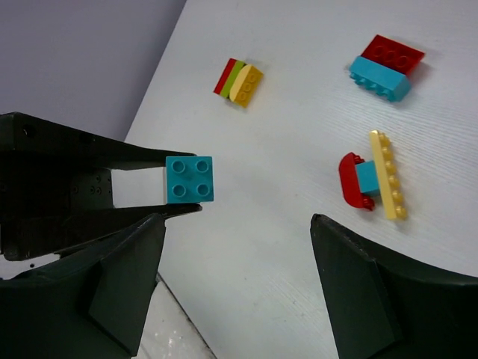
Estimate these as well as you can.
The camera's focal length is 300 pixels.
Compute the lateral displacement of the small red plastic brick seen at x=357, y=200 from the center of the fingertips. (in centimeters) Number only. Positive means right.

+12.6

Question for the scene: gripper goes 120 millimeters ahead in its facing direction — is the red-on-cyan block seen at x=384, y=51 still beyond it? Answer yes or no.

yes

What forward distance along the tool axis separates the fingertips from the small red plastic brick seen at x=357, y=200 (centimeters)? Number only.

10.4

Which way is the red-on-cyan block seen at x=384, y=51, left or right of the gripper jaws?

right

